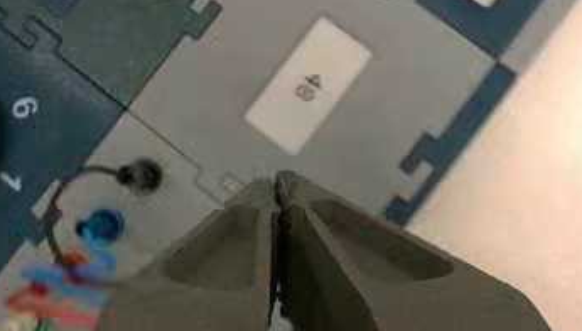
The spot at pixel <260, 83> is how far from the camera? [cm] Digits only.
27.0
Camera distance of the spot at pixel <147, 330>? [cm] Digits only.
7.9
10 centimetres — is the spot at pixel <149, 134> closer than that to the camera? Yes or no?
No.
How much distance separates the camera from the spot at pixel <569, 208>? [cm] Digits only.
35.5
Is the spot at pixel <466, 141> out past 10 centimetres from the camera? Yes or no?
Yes.
